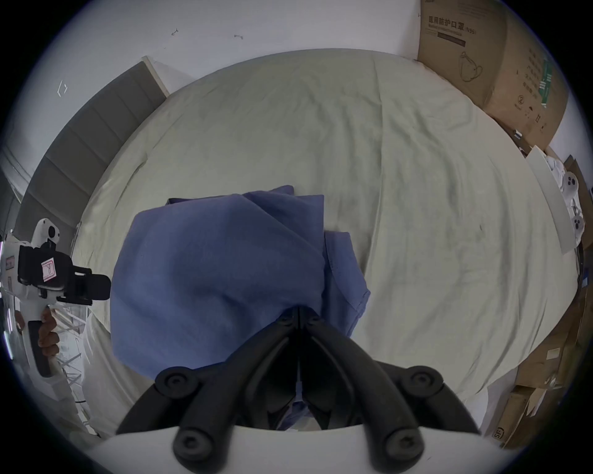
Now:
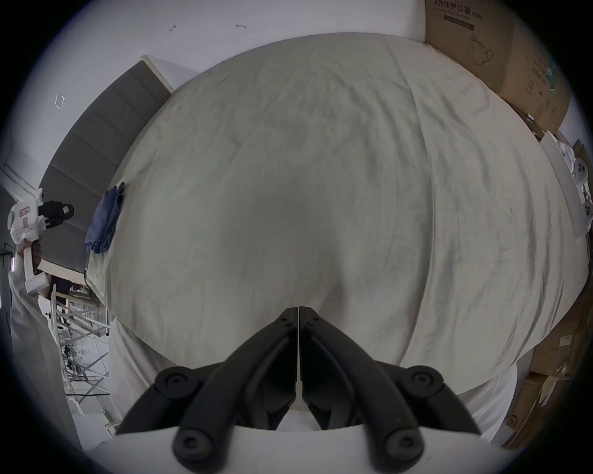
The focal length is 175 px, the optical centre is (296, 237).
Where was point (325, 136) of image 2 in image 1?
[281, 153]
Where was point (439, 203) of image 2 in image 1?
[385, 221]
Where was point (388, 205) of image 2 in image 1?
[326, 222]
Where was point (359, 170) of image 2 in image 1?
[305, 186]
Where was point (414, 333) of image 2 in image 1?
hidden
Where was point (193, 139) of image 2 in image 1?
[173, 147]
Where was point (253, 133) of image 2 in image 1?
[221, 147]
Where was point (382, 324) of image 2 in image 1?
hidden
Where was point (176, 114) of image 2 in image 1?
[165, 118]
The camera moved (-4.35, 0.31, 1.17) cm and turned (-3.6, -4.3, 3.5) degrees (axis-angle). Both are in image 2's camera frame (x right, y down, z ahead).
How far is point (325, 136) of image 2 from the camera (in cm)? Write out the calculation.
Match in image 1: (281, 153)
Lens distortion: too large to triangulate
Estimated depth ≈ 17.9 cm
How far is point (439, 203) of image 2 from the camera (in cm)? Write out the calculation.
Match in image 1: (385, 221)
Lens distortion: too large to triangulate
Estimated depth ≈ 12.6 cm
